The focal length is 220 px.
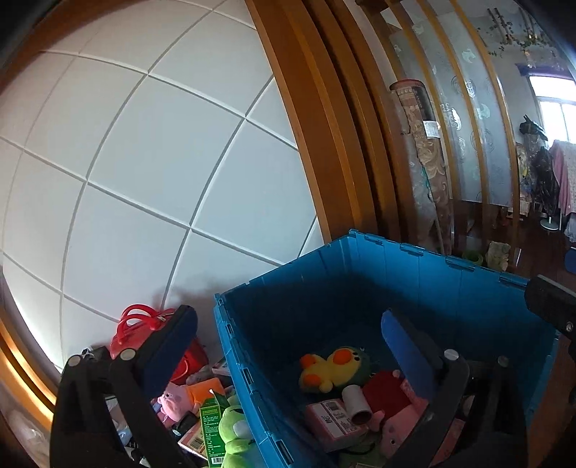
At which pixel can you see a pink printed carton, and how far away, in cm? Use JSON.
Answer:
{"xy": [333, 421], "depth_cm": 31.1}

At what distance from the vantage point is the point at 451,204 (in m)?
0.988

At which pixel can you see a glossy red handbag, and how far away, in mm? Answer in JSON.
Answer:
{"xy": [144, 328], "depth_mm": 531}

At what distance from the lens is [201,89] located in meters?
0.580

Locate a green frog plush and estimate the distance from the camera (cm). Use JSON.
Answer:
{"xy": [236, 430], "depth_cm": 27.8}

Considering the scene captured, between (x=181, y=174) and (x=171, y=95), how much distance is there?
11.53 inches

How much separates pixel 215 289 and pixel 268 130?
0.597 metres

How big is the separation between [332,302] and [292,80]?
0.725 meters

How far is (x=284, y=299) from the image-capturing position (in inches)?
21.47

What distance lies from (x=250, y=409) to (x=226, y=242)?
0.583 meters

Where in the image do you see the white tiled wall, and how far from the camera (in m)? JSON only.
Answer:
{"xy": [144, 162], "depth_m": 0.561}

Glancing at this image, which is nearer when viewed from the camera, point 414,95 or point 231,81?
point 231,81

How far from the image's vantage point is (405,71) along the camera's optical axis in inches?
36.60

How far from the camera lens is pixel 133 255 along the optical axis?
59.8 cm

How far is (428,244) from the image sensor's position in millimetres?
992

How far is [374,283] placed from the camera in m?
0.545

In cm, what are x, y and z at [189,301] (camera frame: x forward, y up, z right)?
(70.6, -20.3, -34.4)

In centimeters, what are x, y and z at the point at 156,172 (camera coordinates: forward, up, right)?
(58.5, 22.7, -41.6)

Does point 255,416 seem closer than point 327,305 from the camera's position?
Yes

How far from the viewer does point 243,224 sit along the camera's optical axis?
0.747 metres

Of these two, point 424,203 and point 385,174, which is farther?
point 424,203

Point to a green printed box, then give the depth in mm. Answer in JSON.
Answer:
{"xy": [211, 425], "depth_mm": 329}

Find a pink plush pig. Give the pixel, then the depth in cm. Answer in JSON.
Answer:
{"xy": [176, 400], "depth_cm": 38.4}
